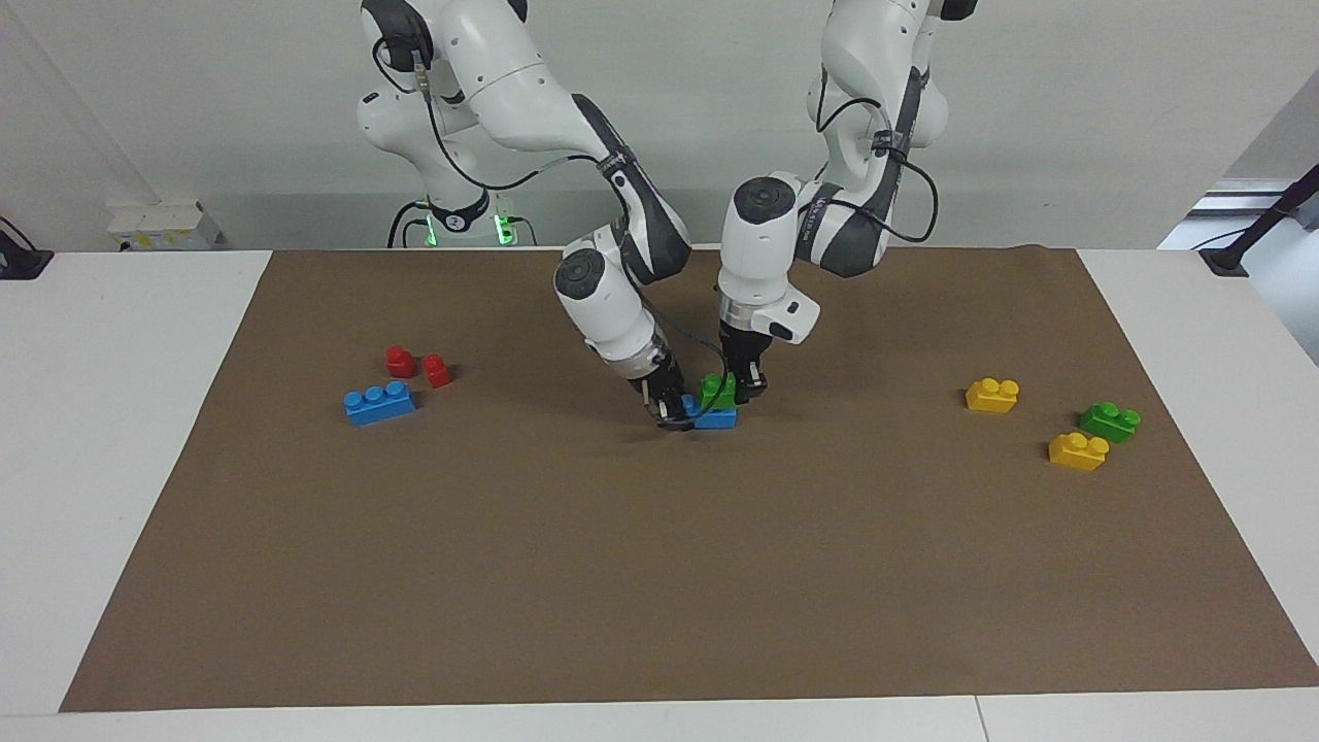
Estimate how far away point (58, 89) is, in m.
1.562
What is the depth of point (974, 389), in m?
1.047
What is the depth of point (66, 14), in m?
1.434
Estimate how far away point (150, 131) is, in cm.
167.7
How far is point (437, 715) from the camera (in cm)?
76.8
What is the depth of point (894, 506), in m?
0.939
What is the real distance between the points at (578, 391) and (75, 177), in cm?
175.0
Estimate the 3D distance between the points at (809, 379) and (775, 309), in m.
0.314
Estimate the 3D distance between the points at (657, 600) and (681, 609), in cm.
3.4
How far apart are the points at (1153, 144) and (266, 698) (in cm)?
246.1
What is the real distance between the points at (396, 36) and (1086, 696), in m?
1.186
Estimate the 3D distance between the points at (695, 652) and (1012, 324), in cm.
81.3
